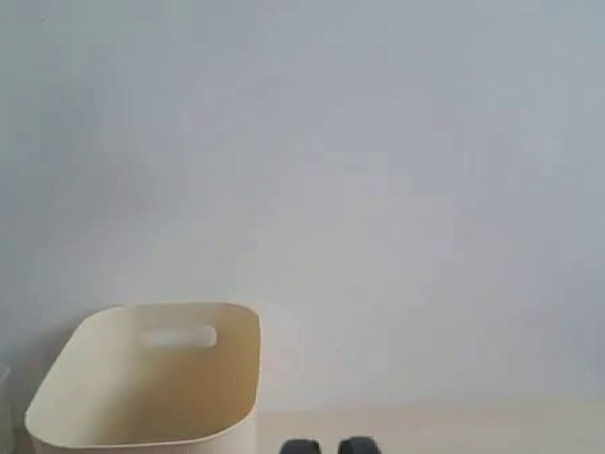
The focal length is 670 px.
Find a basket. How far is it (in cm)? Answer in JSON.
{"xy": [142, 412], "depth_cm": 73.0}
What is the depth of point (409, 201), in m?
0.67
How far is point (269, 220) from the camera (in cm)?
67.0
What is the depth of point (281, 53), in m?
0.61
